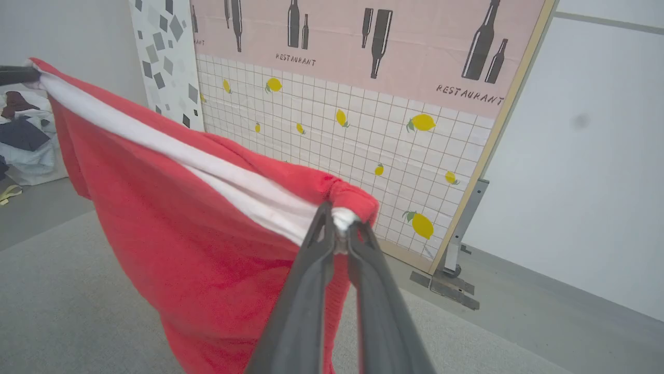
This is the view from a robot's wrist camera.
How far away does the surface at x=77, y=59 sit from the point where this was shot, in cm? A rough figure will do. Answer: 122 cm.
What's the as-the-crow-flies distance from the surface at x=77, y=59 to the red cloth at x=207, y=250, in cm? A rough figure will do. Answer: 173 cm.
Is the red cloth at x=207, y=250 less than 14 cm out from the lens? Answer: No.
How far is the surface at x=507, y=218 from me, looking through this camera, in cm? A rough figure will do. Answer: 94 cm.
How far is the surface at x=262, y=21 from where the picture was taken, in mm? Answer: 927 mm.
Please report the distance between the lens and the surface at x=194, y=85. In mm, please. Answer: 1259 mm.
